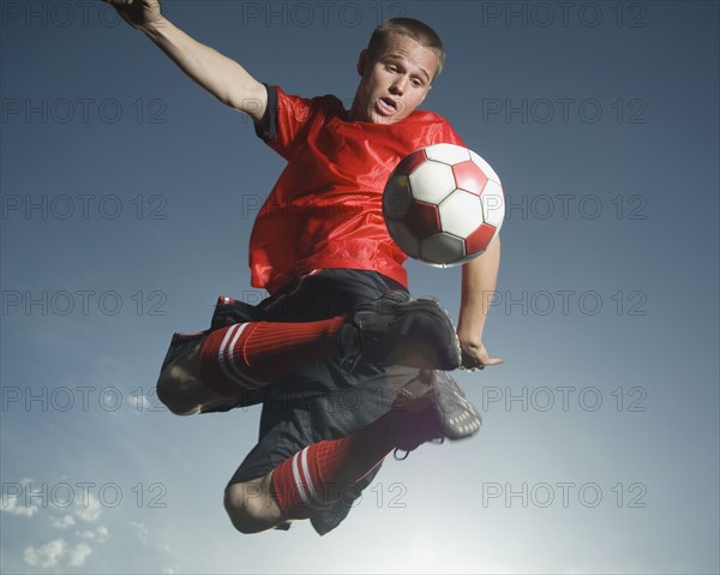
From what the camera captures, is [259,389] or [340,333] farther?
[259,389]

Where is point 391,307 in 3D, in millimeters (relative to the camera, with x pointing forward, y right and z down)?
(3066, 145, 93)

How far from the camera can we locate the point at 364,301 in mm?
3209

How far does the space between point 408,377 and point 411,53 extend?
1860 mm

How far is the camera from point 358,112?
13.0 ft

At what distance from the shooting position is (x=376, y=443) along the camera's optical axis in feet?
11.0

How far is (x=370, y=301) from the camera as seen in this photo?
315 centimetres

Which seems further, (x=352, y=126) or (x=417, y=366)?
(x=352, y=126)

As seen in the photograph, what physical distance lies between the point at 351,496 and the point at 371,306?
1235 millimetres

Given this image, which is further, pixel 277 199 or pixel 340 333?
pixel 277 199

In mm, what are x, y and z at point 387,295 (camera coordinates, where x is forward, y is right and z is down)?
(3211, 129, 40)

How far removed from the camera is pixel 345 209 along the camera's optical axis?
142 inches

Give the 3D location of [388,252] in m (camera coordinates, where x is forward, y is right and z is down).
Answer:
(3.71, 0.16, -0.19)

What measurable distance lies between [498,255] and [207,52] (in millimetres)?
1974

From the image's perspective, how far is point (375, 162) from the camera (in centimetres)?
372

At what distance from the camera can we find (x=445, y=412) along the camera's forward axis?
3.29 meters

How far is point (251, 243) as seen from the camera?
150 inches

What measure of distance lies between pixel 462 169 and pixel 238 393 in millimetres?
1640

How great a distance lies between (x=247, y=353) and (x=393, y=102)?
5.53 feet

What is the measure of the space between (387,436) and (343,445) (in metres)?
0.26

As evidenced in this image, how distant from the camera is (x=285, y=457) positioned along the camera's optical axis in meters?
3.62
